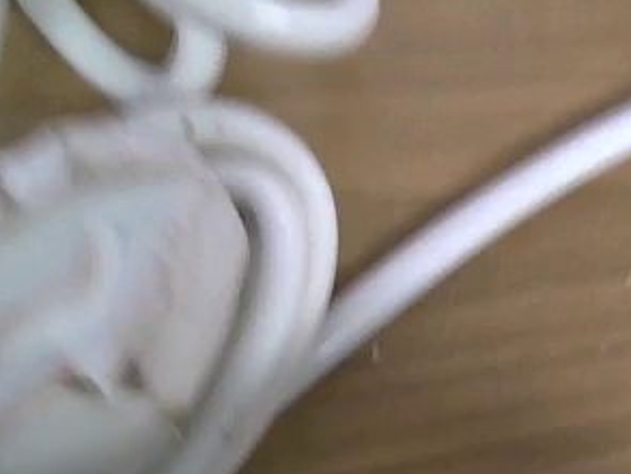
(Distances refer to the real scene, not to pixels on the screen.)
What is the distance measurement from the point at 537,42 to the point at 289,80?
45 millimetres

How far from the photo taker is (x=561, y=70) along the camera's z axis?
0.490 feet

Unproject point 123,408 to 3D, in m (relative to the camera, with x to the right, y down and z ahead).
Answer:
(-0.020, 0.018, 0.092)

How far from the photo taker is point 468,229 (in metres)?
0.13

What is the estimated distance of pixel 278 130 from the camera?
0.411ft

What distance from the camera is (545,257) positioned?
0.14 metres

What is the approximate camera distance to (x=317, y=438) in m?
0.13

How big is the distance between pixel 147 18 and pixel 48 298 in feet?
0.23

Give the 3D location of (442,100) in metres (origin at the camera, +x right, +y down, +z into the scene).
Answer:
(0.022, -0.023, 0.146)

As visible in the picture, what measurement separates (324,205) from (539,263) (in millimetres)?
39

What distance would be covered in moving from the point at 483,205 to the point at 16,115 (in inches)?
2.91

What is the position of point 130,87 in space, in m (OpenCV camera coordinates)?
(-0.027, -0.022, 0.139)

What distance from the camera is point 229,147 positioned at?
0.12 metres

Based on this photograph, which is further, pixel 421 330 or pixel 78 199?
pixel 421 330

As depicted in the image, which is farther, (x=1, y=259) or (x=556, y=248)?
(x=556, y=248)

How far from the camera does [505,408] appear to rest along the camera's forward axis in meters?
0.13

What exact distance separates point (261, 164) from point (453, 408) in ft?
0.15

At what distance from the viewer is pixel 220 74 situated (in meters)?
0.15

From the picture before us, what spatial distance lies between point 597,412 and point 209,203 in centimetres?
7.0

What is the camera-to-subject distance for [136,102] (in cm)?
13.8

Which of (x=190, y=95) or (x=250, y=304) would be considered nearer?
(x=250, y=304)
